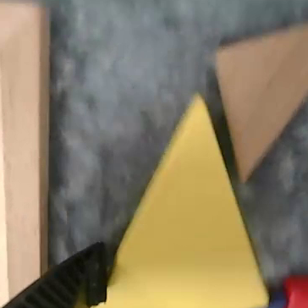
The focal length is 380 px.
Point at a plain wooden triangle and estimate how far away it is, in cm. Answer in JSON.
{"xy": [276, 78], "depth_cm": 9.2}
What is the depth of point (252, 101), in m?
0.094
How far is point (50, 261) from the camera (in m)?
0.123
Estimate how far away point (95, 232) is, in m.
0.118
